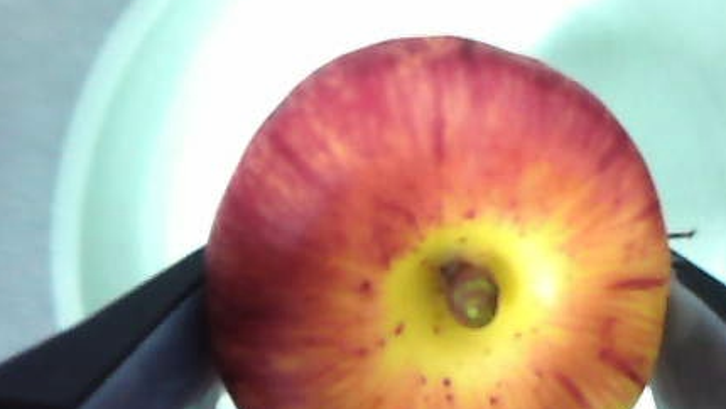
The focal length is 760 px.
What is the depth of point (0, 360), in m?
0.084
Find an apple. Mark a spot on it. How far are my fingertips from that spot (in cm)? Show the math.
Where the fingertips would meet: at (439, 252), depth ≈ 13.4 cm
Apple: at (439, 259), depth ≈ 10.1 cm
Forward = object depth - fingertip depth = 10.1 - 13.4 = -3.3 cm
Right of the fingertips ≈ 0.0 cm
Down from the fingertips ≈ -0.5 cm
Total distance = √(forward² + right² + down²) = √((-3.3)² + 0.0² + (-0.5)²) = 3.3 cm
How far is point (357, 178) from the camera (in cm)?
10.0
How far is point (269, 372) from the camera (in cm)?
10.2
